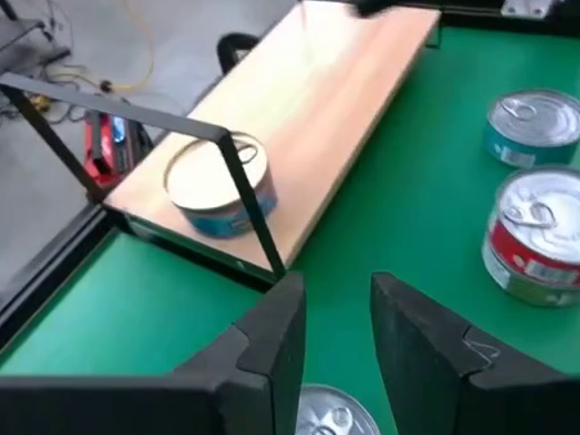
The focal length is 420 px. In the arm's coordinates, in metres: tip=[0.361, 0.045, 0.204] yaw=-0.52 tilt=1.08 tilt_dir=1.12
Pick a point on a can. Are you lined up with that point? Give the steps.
Can: pixel (535, 130)
Going straight down, the gripper lands: below the image
Error right in the image ≈ 0.182 m
Error up in the image ≈ 0.249 m
Image right, in the arm's axes = (cos(yaw), sin(yaw)) = (cos(-0.52), sin(-0.52)) = (0.868, -0.497)
Image up, in the arm's axes = (-sin(yaw), cos(yaw)) = (0.497, 0.868)
Move = error right × image right + error up × image up = 0.182 × (0.868, -0.497) + 0.249 × (0.497, 0.868) = (0.282, 0.126) m
New position = tip + move = (0.361, 0.045) + (0.282, 0.126) = (0.643, 0.171) m
Distance to move = √(0.282² + 0.126²) = 0.309 m
Lined up (within 0.02 m)? 0.309 ≥ 0.02, so no
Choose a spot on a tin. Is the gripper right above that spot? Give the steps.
Tin: pixel (563, 218)
Going straight down, the gripper lands: below the image
Error right in the image ≈ 0.150 m
Error up in the image ≈ 0.126 m
Image right, in the arm's axes = (cos(yaw), sin(yaw)) = (cos(-0.52), sin(-0.52)) = (0.868, -0.497)
Image up, in the arm's axes = (-sin(yaw), cos(yaw)) = (0.497, 0.868)
Move = error right × image right + error up × image up = 0.150 × (0.868, -0.497) + 0.126 × (0.497, 0.868) = (0.193, 0.035) m
New position = tip + move = (0.361, 0.045) + (0.193, 0.035) = (0.554, 0.080) m
Distance to move = √(0.193² + 0.035²) = 0.196 m
Lined up (within 0.02 m)? 0.196 ≥ 0.02, so no
